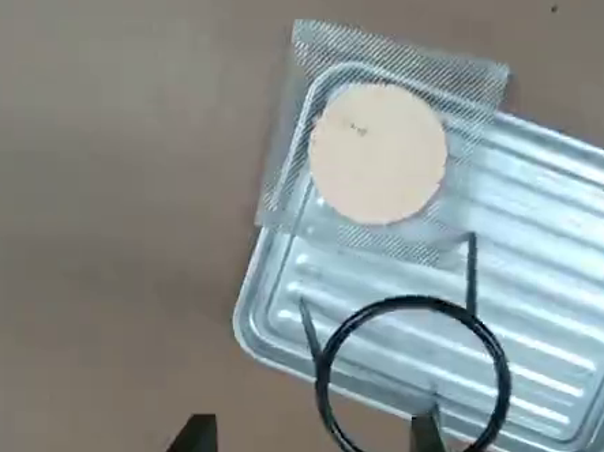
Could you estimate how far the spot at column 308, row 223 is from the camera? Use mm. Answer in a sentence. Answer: The spot at column 308, row 223 is at a depth of 341 millimeters.
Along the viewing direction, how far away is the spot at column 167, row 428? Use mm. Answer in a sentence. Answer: From where the picture was taken, the spot at column 167, row 428 is about 378 millimeters away.
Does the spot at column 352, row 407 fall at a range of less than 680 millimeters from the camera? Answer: yes
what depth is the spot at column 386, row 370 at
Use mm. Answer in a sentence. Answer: From where the picture was taken, the spot at column 386, row 370 is about 343 millimeters away.
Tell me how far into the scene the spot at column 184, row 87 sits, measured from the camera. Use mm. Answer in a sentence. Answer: In this image, the depth of the spot at column 184, row 87 is roughly 354 millimeters.
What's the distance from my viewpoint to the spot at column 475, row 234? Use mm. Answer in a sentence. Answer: Relative to the camera, the spot at column 475, row 234 sits at a depth of 324 millimeters.
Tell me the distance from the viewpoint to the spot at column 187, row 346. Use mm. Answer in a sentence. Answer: Relative to the camera, the spot at column 187, row 346 sits at a depth of 369 millimeters.
